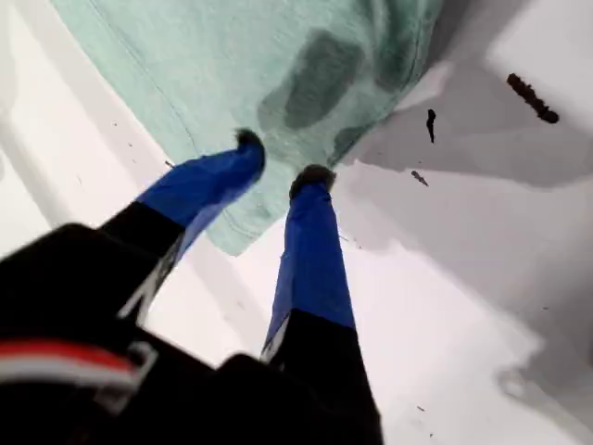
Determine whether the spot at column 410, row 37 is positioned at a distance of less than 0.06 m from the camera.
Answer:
No.
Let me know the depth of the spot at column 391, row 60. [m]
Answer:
0.145
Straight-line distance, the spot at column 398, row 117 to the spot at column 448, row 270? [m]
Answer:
0.060
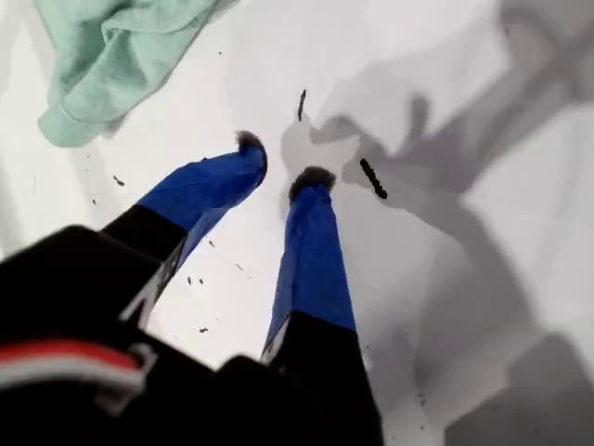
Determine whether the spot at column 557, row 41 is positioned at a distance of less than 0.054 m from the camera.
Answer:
No.
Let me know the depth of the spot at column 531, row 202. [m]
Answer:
0.145
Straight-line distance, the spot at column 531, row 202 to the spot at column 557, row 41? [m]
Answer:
0.047
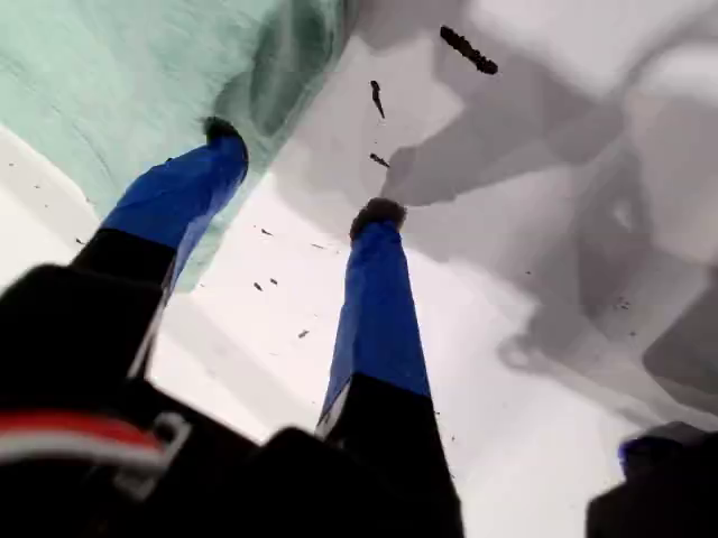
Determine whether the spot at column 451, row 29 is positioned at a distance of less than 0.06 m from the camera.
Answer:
No.
